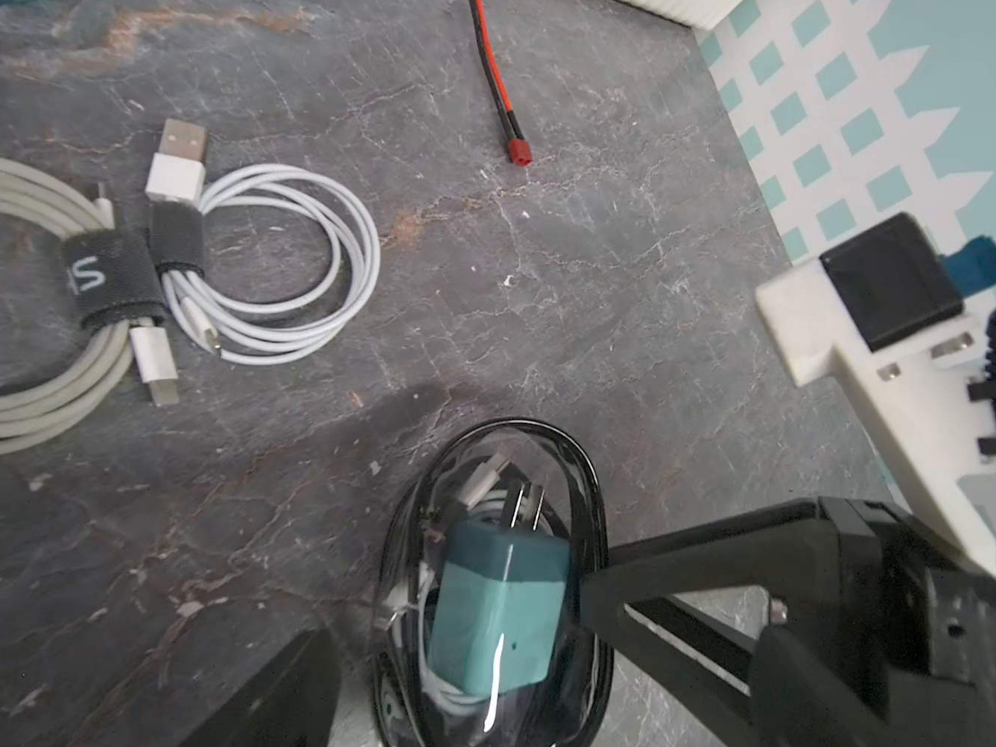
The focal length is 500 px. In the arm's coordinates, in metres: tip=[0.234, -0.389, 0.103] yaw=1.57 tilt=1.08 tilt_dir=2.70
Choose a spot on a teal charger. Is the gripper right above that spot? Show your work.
Teal charger: pixel (504, 568)
Spot straight below the gripper: (395, 653)
Error right in the image ~ 0.021 m
Error up in the image ~ 0.021 m
Image right, in the arm's axes = (cos(yaw), sin(yaw)) = (cos(1.57), sin(1.57)) = (0.001, 1.000)
Image up, in the arm's axes = (-sin(yaw), cos(yaw)) = (-1.000, 0.001)
Move = error right * image right + error up * image up = 0.021 * (0.001, 1.000) + 0.021 * (-1.000, 0.001) = (-0.021, 0.021) m
New position = tip + move = (0.234, -0.389) + (-0.021, 0.021) = (0.213, -0.368) m
Distance to move = sqrt((-0.021)**2 + 0.021**2) = 0.030 m
Lined up (within 0.02 m)? 0.030 >= 0.02, so no
